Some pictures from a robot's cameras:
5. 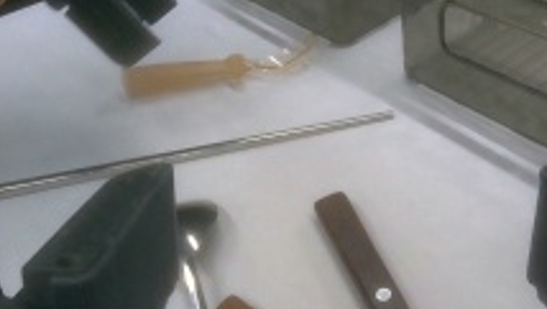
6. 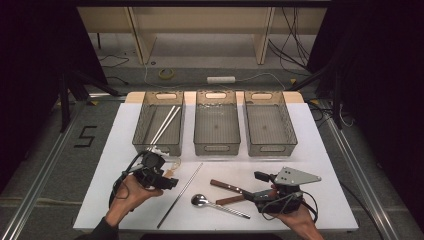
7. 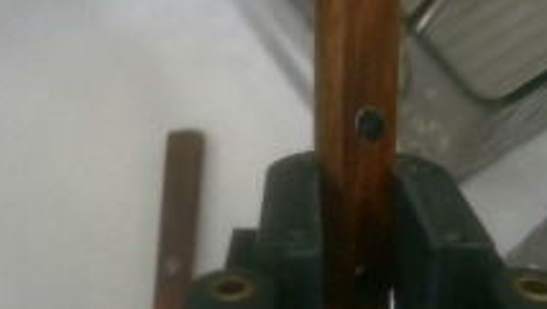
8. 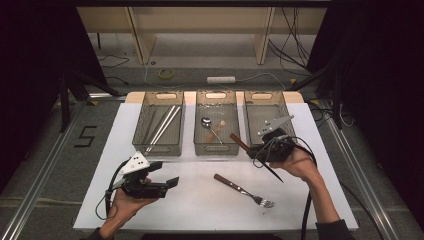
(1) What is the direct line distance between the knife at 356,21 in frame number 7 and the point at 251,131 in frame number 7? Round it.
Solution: Roughly 17cm
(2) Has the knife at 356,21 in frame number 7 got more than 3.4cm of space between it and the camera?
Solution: Yes
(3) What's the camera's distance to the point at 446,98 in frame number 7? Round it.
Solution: Roughly 18cm
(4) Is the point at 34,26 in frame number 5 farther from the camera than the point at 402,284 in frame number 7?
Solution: Yes
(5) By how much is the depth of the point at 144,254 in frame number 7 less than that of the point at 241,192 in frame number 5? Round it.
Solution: 5cm
